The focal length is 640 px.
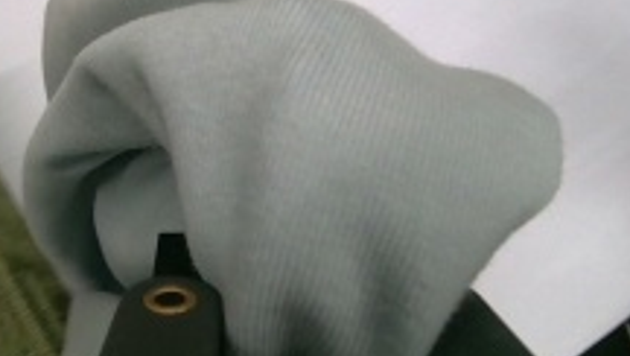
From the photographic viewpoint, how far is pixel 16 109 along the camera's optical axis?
42.4 centimetres

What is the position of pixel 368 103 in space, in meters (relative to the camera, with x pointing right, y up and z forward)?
(0.006, 0.008, 0.074)

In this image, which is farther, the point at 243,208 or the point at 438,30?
the point at 438,30

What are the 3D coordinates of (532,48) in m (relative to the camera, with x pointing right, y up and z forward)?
(0.162, 0.100, 0.519)

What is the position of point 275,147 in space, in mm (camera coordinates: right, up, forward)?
(-5, 3, 72)

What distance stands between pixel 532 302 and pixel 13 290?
0.356 metres

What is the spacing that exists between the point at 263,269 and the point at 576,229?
469mm

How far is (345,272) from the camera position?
0.236 feet

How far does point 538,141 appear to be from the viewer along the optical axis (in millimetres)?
78

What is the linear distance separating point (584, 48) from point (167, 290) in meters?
0.515

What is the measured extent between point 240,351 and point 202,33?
1.55 inches

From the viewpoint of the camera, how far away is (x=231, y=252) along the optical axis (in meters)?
0.076

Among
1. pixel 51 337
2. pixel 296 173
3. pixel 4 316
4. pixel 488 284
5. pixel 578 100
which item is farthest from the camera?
pixel 578 100

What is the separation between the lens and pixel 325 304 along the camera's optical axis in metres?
0.072

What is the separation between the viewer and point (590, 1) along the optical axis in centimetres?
53.6

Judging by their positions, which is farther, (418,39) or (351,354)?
(418,39)

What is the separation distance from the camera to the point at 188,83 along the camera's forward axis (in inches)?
3.06

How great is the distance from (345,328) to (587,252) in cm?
46.8

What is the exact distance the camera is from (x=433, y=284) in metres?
0.072

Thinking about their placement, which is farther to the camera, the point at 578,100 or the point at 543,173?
the point at 578,100

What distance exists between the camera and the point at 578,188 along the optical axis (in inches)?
19.93

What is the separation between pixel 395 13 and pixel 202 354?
0.464 m

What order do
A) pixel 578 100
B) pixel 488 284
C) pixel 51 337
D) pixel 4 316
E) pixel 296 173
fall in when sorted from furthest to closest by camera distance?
pixel 578 100 > pixel 488 284 > pixel 4 316 > pixel 51 337 > pixel 296 173
